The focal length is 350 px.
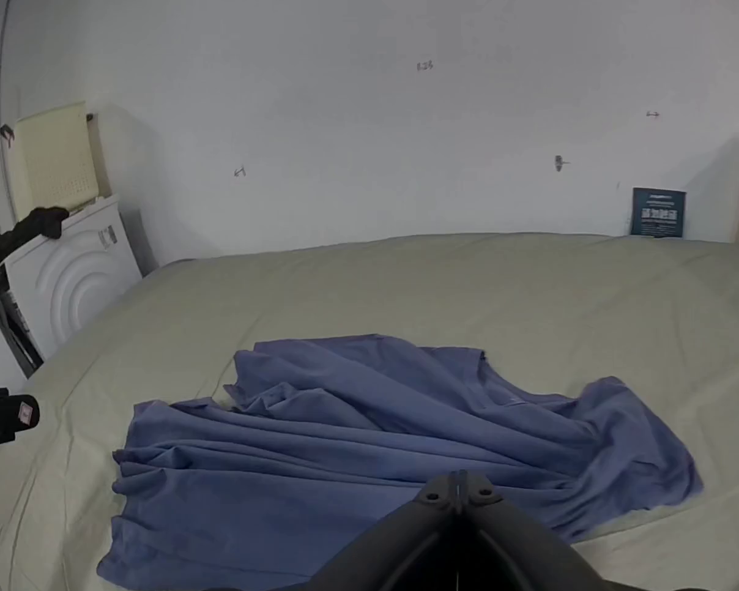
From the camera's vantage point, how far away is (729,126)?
0.52m

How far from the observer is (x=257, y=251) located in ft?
3.96

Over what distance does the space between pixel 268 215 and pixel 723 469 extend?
123.8 cm

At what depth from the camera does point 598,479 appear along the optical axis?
18.9 cm

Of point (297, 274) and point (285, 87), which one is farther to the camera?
point (285, 87)

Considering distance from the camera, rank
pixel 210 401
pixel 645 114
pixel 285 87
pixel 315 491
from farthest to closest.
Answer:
pixel 285 87, pixel 645 114, pixel 210 401, pixel 315 491

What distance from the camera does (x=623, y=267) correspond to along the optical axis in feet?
1.83

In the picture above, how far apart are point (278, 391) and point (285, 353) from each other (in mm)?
88

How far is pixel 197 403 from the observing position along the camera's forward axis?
407 millimetres

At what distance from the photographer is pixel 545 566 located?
0.05 m

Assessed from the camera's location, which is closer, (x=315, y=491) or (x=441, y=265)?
(x=315, y=491)

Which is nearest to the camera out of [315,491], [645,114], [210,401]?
[315,491]

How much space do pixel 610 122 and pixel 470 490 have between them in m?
0.98

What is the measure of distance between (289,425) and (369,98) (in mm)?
855

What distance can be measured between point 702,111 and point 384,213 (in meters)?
0.98

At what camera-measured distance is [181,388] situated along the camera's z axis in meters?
0.50

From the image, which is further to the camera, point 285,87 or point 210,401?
point 285,87

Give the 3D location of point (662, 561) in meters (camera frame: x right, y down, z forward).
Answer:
(0.209, 0.203, 0.139)

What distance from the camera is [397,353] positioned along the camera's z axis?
0.43 meters

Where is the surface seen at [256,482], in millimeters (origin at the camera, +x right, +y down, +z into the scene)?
(-116, 171, 293)

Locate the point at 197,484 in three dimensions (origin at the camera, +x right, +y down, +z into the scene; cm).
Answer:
(-19.1, 18.6, 30.7)

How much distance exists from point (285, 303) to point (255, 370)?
261 millimetres

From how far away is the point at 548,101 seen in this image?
2.373ft
